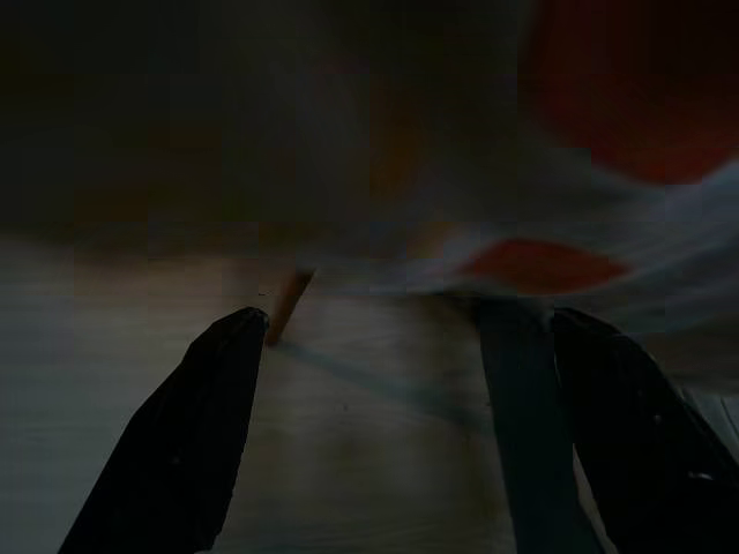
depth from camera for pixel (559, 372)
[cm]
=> 11 centimeters
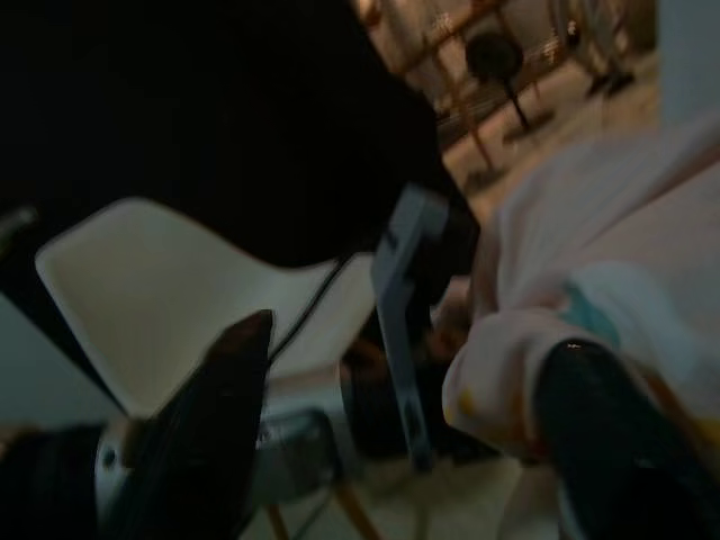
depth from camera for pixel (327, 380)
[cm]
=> 22 centimeters
